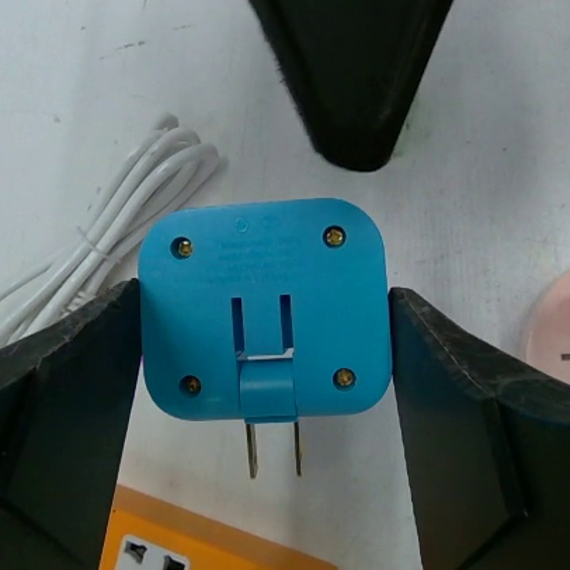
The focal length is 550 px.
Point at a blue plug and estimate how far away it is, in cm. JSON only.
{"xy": [264, 295], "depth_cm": 13.8}
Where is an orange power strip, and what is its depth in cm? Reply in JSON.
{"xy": [152, 534], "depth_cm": 23.8}
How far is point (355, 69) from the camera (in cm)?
9.5
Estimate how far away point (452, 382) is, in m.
0.087
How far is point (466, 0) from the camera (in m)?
0.295
